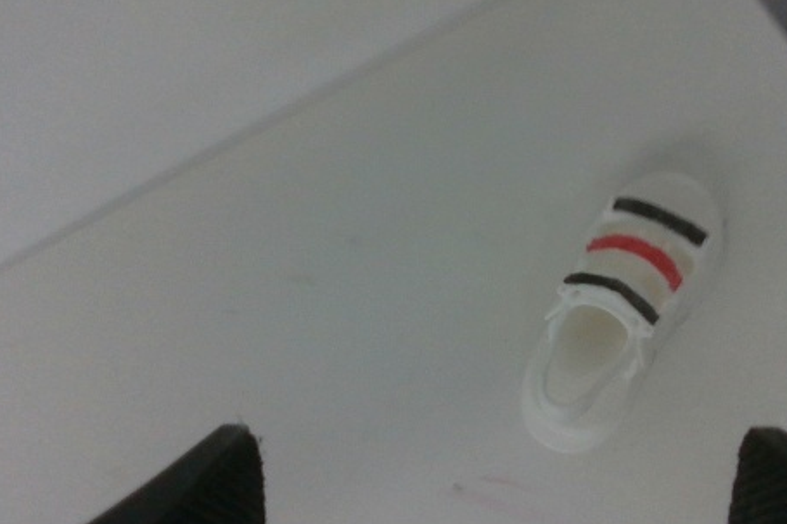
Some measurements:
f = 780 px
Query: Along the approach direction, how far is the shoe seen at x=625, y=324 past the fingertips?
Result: Approx. 185 mm.
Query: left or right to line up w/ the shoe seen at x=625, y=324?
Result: Right.
